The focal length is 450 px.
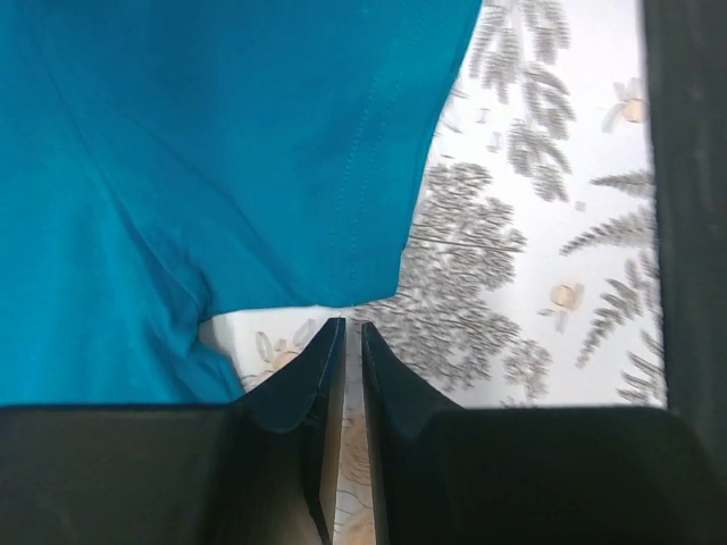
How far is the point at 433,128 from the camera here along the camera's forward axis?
15.5cm

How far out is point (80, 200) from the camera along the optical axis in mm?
148

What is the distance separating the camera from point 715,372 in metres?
0.173

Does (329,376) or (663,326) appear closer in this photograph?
(329,376)

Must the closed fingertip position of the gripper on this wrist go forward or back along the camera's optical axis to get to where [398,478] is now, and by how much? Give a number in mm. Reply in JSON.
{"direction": "back", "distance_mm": 98}

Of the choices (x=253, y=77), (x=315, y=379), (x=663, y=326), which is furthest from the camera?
(x=663, y=326)

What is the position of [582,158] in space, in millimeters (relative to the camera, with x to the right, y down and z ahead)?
(83, -43, 162)

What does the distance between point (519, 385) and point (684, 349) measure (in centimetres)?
6.8

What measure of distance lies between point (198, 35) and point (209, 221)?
61 mm

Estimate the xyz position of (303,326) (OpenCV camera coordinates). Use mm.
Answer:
(-18, 17, 156)

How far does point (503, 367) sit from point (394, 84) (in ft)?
0.356

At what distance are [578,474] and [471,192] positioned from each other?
13.8 centimetres

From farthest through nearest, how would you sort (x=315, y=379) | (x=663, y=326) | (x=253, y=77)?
(x=663, y=326), (x=253, y=77), (x=315, y=379)

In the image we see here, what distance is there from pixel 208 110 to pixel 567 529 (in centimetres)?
15.3

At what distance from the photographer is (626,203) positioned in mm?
165

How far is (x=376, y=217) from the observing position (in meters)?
0.157

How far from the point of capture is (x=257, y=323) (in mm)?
155

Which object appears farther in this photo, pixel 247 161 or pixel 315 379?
pixel 247 161

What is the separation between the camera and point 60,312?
0.150 m

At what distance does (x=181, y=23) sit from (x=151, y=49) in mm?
13

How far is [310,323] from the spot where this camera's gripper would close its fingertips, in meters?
0.016

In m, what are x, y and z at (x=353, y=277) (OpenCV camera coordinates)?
(0.000, 0.000, 0.156)

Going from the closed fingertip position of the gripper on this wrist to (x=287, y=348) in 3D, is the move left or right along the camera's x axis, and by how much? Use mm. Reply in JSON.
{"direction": "left", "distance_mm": 22}

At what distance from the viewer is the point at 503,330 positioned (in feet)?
0.535

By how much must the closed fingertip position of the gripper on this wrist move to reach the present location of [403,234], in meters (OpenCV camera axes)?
(0.019, -0.033, 0.007)

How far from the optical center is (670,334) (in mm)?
170

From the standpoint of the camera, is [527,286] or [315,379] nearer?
[315,379]
